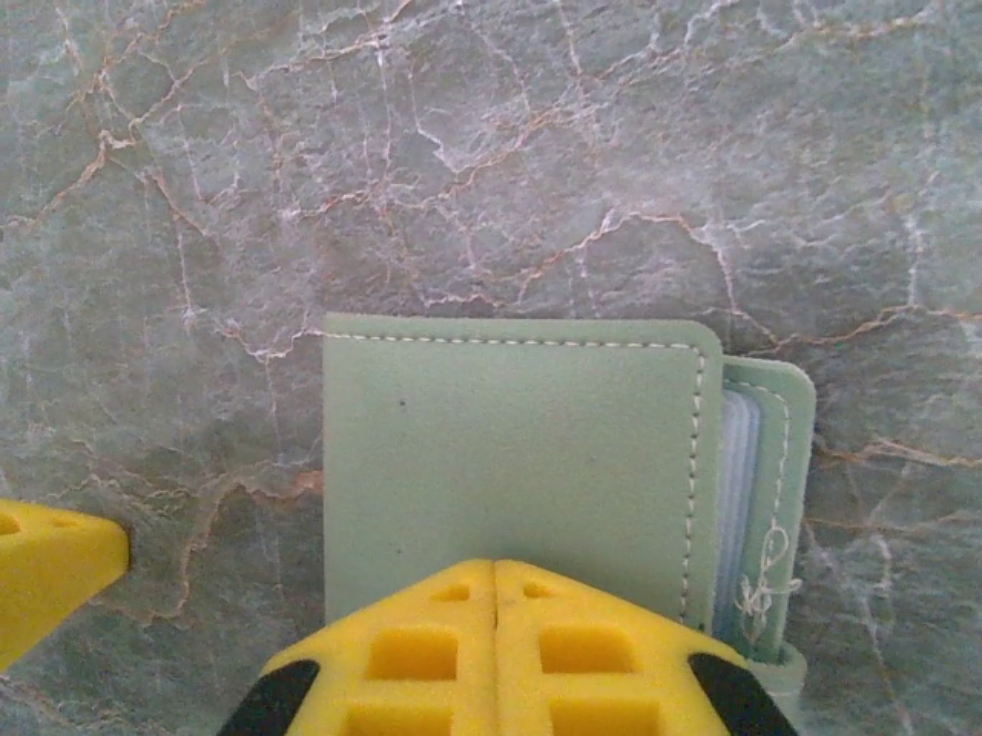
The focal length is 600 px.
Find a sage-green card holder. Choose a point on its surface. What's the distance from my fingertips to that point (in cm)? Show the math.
Where the fingertips would meet: pixel (499, 588), depth: about 9.3 cm
Sage-green card holder: pixel (547, 443), depth: about 9.0 cm
Ahead = object depth - fingertip depth = 9.0 - 9.3 = -0.3 cm
Right of the fingertips: about 0.7 cm
Down from the fingertips: about -2.3 cm
Distance = sqrt(ahead^2 + right^2 + down^2) = sqrt((-0.3)^2 + 0.7^2 + (-2.3)^2) = 2.4 cm
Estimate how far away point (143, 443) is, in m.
0.156
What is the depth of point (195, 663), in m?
0.154
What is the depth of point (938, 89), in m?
0.079
